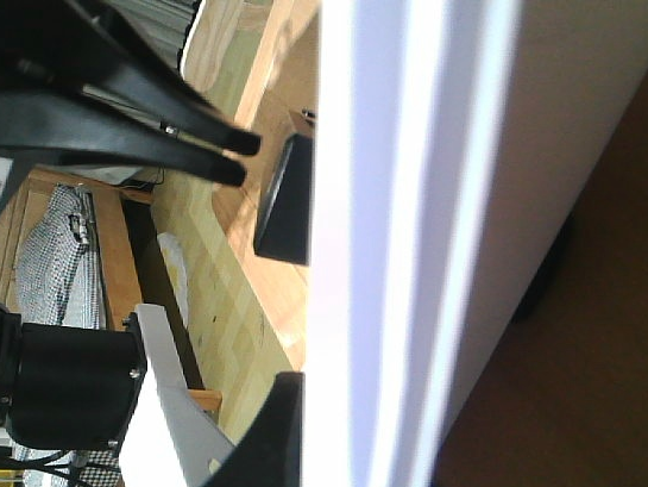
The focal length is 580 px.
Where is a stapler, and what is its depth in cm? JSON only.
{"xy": [285, 203], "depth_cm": 13.4}
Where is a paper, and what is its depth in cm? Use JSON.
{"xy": [404, 238], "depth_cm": 5.9}
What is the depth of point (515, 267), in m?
0.155
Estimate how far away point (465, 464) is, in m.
0.194
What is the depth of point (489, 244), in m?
0.134
